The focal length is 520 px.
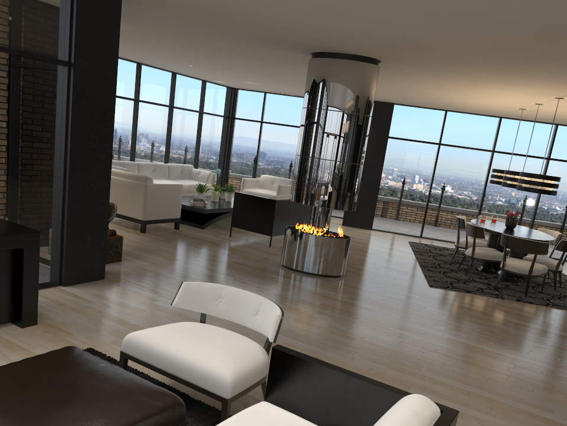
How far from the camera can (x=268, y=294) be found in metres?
5.63

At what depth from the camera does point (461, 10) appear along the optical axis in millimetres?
4021

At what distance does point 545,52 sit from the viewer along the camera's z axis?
495 centimetres

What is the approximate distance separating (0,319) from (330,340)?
2624 millimetres

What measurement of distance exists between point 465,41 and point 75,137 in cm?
365

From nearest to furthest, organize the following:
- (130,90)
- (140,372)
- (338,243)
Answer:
1. (140,372)
2. (338,243)
3. (130,90)

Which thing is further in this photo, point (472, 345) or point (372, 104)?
point (372, 104)

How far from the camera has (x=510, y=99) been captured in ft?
27.2

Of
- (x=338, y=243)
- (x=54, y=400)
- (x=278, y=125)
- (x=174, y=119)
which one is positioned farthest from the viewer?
(x=278, y=125)

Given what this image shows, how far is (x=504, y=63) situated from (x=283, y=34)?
2.35 m

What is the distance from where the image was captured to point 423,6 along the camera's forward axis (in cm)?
403

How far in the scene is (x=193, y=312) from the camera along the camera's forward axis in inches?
186

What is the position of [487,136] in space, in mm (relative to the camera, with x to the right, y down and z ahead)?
(4260, -1572, 11116)

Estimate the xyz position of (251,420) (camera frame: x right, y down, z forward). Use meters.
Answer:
(-0.13, 0.84, 2.05)

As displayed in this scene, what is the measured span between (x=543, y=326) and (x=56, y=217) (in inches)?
210

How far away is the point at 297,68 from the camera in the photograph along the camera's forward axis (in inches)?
324

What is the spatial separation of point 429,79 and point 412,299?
3.15 m

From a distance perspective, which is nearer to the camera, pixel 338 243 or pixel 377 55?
pixel 377 55

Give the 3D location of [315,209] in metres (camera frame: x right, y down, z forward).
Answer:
(0.42, -0.04, 6.82)

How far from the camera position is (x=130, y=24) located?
21.3ft

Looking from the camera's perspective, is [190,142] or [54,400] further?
[190,142]

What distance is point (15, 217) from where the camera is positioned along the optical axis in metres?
4.52

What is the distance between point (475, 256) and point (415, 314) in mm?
2782
